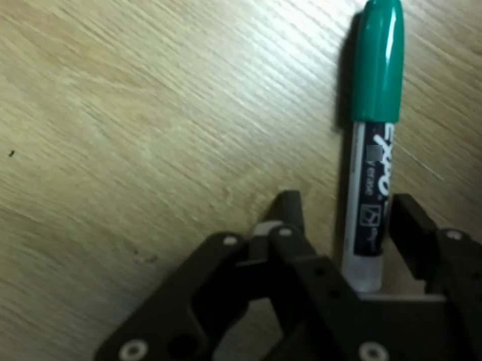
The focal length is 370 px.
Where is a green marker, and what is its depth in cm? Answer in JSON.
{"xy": [380, 35], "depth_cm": 15.2}
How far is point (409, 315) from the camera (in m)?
0.09
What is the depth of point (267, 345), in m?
0.19
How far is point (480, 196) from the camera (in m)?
0.19
